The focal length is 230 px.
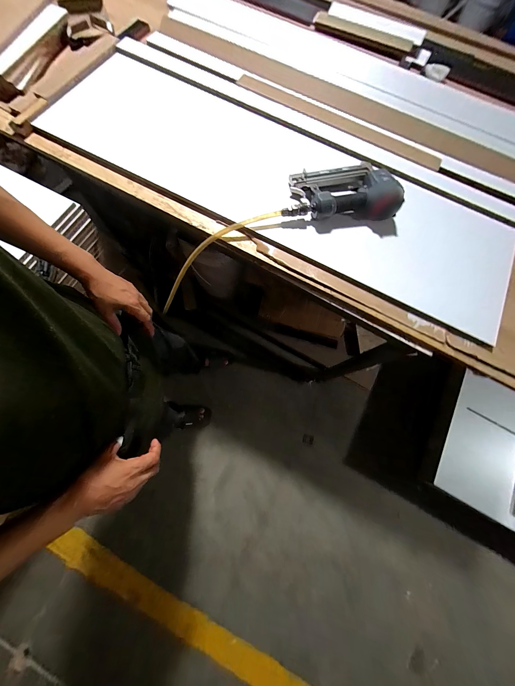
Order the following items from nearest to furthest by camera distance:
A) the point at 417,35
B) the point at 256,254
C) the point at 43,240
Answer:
the point at 43,240 < the point at 256,254 < the point at 417,35

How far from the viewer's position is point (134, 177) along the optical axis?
1.865ft

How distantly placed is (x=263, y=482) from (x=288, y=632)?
63.2cm

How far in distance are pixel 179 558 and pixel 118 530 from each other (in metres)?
0.313

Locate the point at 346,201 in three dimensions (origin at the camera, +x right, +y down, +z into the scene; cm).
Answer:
(20.5, -32.6, 53.5)

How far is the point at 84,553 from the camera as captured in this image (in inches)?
40.08

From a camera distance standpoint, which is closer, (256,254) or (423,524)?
(256,254)

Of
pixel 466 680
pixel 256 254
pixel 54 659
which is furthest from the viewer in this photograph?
pixel 466 680

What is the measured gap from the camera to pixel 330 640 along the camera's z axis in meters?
1.030

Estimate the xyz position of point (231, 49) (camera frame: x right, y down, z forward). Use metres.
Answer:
(-0.079, -0.876, 0.695)

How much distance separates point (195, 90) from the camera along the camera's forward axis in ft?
2.172

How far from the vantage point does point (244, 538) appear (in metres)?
1.122

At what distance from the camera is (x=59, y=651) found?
95.5 cm

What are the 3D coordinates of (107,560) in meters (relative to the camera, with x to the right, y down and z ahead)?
(-0.662, 0.956, 1.025)

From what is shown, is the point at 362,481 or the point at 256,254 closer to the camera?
the point at 256,254

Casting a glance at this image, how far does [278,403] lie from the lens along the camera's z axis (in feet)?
3.965

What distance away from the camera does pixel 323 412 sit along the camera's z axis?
1.206m

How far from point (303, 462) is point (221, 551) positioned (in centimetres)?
56.4

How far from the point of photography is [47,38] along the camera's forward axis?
0.645 m

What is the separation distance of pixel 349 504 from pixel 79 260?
1394 millimetres

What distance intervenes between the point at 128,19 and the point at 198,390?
4.584 ft

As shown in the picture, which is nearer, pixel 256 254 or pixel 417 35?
pixel 256 254

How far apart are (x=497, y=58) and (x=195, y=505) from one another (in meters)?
2.228
